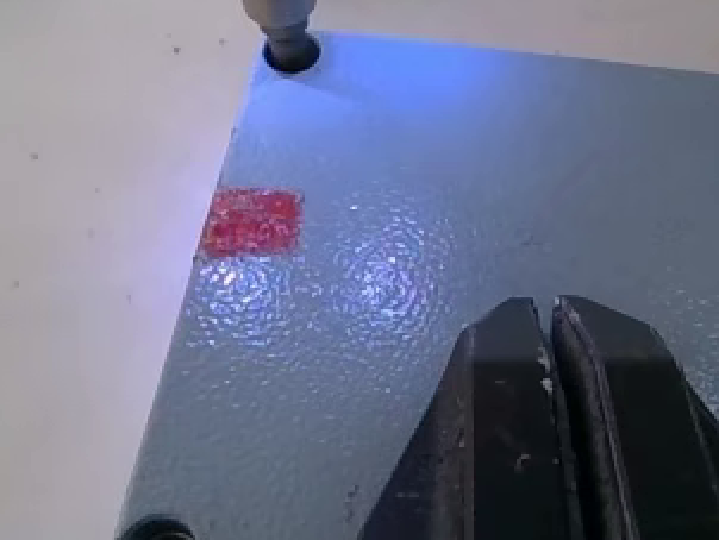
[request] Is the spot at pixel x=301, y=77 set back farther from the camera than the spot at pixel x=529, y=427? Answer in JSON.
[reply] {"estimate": true}
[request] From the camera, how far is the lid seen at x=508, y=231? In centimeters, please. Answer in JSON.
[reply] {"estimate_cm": 11.0}
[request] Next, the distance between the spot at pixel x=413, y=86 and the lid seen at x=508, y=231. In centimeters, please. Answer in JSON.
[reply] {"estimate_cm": 2.5}
